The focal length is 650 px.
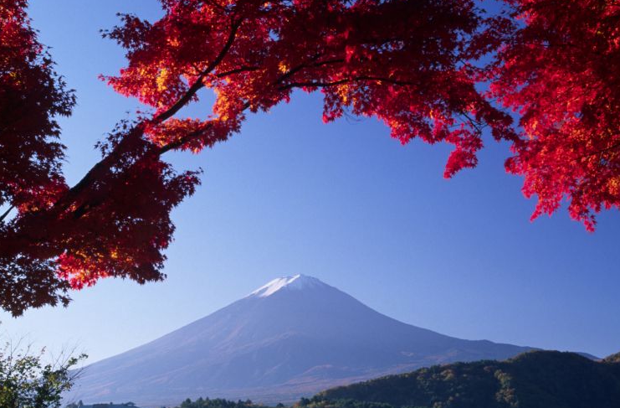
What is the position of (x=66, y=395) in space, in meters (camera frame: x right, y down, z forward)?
(-2.79, 2.19, 7.34)

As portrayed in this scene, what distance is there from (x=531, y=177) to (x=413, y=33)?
287 cm

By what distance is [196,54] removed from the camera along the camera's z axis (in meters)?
6.10

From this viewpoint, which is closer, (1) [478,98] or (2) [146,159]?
(2) [146,159]

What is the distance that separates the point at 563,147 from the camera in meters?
7.15

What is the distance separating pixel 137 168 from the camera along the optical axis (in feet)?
17.4

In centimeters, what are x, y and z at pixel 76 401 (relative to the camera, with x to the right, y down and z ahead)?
(-303, 257, 832)

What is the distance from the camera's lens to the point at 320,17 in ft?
19.5

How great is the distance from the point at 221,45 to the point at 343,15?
3.89 ft

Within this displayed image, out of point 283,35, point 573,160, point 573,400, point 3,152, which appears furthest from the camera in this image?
point 573,400

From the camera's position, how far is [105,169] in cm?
525

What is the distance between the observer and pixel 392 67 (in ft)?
19.7

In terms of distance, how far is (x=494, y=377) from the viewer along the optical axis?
73789mm

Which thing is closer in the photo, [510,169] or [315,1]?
[315,1]

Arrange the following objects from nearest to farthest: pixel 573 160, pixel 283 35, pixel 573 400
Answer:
pixel 283 35, pixel 573 160, pixel 573 400

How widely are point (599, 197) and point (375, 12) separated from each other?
3443 mm

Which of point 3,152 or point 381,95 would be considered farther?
point 381,95

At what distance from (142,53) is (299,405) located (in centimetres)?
5160

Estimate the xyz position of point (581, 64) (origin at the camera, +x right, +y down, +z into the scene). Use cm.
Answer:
(262, -134, 643)

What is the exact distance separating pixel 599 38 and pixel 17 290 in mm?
5458

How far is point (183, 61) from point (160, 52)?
0.83 ft

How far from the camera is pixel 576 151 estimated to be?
7.05 metres

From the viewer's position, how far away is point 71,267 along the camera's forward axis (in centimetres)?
589
